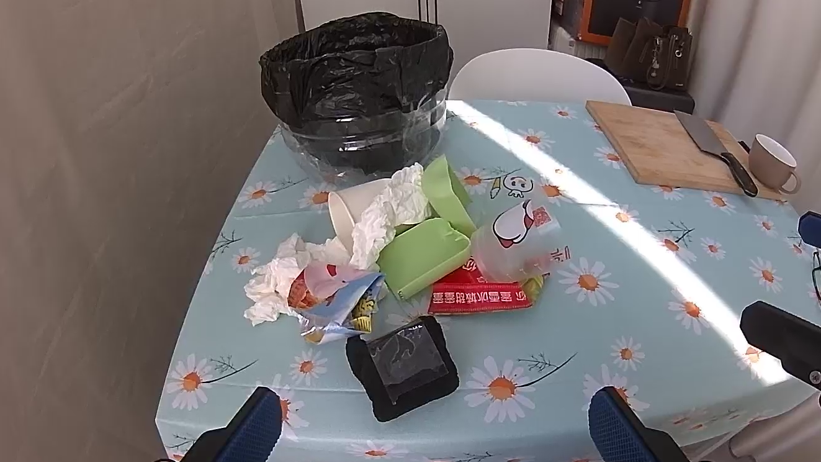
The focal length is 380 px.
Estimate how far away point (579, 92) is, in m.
0.68
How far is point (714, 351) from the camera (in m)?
0.33
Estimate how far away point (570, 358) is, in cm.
33.4
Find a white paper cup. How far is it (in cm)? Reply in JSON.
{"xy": [346, 205], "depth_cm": 37.5}
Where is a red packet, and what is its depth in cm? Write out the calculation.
Location: (463, 290)
Edge pixels: (432, 286), (541, 286)
Size in the image = 541 − 432 = 109 px
Actual size ≈ 10.4 cm
Depth = focal length × actual size ÷ size in the image = 380 × 10.4 ÷ 109 = 36.3 cm
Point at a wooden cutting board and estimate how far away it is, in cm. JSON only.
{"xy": [653, 144], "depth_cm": 54.6}
